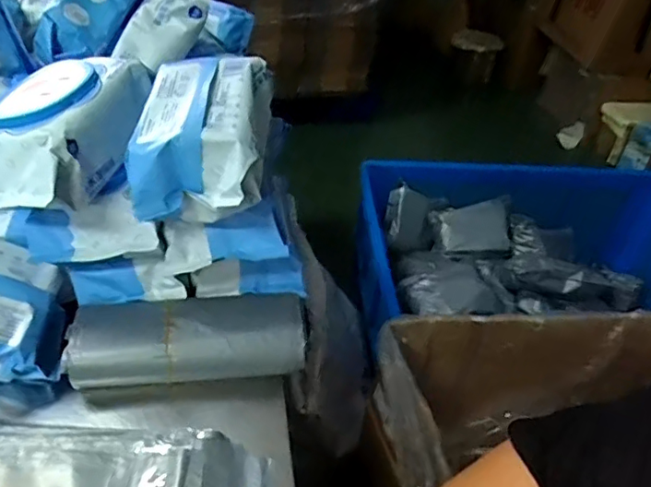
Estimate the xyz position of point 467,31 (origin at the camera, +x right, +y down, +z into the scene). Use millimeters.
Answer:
(690, -1024, 2675)

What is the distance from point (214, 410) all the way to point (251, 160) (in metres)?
0.223

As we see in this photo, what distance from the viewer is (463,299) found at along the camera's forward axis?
1054 millimetres

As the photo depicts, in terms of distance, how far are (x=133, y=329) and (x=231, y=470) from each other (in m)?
0.147

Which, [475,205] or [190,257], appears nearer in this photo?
[190,257]

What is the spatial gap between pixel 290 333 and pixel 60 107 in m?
0.268

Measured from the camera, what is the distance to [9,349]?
0.459 m

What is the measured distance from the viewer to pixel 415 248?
122.8 centimetres

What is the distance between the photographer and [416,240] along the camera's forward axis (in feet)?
4.040

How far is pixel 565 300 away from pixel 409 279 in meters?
0.317

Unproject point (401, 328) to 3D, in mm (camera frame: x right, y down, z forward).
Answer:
(105, 118, 762)

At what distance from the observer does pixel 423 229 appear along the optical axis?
1.249 metres

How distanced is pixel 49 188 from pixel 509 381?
2.413ft

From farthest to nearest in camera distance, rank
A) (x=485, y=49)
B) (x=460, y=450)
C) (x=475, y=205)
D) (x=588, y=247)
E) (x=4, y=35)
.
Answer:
(x=485, y=49) → (x=588, y=247) → (x=475, y=205) → (x=460, y=450) → (x=4, y=35)

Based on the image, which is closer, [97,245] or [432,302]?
[97,245]

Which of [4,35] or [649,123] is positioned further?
[649,123]

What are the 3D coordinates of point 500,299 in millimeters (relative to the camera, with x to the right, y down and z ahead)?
(355, 113, 1118)

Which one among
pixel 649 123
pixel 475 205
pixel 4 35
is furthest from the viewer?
pixel 649 123

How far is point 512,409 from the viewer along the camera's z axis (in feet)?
2.988

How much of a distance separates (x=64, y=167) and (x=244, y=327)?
197mm

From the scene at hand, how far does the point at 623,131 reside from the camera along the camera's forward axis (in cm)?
221.2

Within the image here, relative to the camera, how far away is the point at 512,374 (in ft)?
2.867

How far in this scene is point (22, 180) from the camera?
0.416 m
